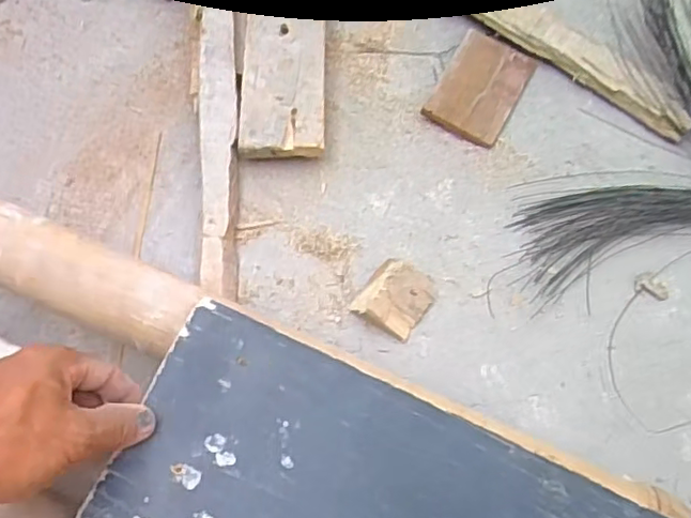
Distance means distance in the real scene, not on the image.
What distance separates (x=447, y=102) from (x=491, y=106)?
0.153 ft

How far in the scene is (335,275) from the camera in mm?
608

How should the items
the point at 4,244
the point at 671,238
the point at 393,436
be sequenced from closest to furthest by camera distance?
1. the point at 393,436
2. the point at 4,244
3. the point at 671,238

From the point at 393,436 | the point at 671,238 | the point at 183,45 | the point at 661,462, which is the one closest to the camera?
the point at 393,436

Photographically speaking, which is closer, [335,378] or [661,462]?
[335,378]

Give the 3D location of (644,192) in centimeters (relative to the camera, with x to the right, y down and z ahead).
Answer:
(28.3, -6.3, 64.4)

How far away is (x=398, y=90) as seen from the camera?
68.2cm

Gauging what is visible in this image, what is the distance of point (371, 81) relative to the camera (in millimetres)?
685

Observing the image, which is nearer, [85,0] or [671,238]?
[671,238]

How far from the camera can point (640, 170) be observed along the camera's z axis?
663 mm

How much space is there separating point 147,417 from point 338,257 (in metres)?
0.242

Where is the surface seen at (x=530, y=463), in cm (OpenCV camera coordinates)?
(11.8, 13.1, 43.3)

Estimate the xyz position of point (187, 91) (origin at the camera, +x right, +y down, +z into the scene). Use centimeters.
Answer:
(-15.3, -16.3, 66.1)

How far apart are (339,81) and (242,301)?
248 millimetres

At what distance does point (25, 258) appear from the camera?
19.41 inches

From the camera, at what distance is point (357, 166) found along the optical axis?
650 mm

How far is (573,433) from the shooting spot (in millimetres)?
566

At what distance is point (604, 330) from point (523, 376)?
8.6 cm

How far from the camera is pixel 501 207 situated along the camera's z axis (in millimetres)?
642

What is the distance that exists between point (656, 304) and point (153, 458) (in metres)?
0.446

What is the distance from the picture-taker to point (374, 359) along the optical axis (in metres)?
0.573

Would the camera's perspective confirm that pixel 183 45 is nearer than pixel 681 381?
No

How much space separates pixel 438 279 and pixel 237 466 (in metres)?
0.257
